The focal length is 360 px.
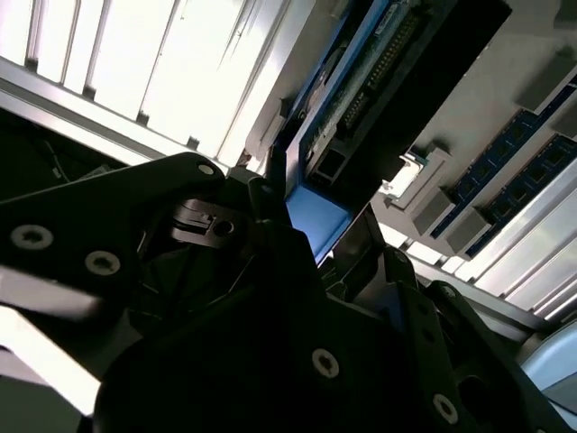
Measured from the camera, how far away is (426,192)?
0.27 metres

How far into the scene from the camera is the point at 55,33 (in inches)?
9.17

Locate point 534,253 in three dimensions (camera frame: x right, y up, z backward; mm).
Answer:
(221, -35, -316)

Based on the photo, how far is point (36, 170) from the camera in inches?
46.42

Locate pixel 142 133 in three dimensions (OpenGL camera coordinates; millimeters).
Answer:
(-109, 61, -267)

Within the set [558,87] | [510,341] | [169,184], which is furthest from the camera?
[510,341]

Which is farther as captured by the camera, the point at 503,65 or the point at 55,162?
the point at 55,162

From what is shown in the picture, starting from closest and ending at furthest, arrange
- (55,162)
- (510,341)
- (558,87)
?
(558,87) → (510,341) → (55,162)

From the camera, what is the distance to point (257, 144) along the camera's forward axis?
0.860 ft

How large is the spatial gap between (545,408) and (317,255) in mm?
73

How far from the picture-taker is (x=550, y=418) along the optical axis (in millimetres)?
84

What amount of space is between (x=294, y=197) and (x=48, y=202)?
0.219ft

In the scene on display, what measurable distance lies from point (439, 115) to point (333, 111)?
162 millimetres

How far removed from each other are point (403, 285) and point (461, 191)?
0.19m

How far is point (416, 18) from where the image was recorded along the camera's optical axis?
3.64 inches

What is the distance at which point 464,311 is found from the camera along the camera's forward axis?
0.11 m

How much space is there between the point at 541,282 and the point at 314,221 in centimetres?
32.2

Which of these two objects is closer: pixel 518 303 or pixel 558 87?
pixel 558 87

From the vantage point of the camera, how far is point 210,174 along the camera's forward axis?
0.11 m

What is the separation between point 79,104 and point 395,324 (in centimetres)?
26.6

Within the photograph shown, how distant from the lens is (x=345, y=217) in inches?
4.57

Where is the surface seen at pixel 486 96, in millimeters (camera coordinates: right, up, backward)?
(136, 81, -242)

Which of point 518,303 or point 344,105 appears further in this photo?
point 518,303
